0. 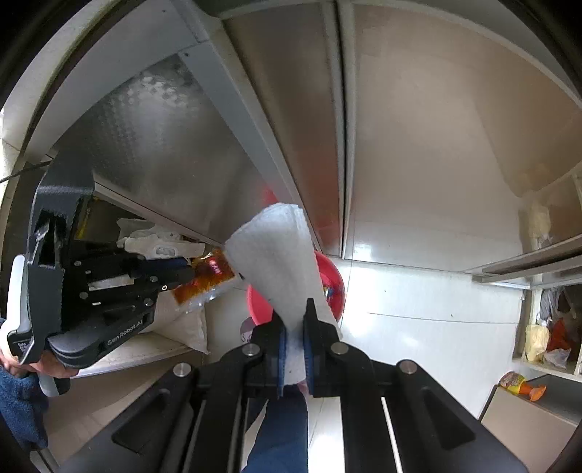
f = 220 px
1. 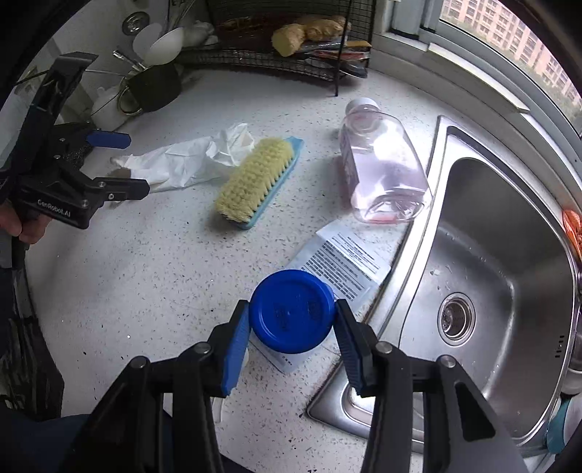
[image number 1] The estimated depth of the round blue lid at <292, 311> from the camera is 11.0 cm.
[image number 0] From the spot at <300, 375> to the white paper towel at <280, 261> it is 6.8 cm.
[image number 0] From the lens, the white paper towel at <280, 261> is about 10.5 cm away.
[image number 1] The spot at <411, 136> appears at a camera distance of 22.3 cm.
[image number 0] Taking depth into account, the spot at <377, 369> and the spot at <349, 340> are 61.4 cm apart.
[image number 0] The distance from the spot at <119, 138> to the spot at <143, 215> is 30.6 cm.
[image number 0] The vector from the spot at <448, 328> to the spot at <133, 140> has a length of 85.2 cm.
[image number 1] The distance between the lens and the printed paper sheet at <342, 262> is 16.0 cm.
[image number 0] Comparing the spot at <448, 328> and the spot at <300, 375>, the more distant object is the spot at <448, 328>.
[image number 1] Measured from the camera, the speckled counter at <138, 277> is 17.9 cm away.
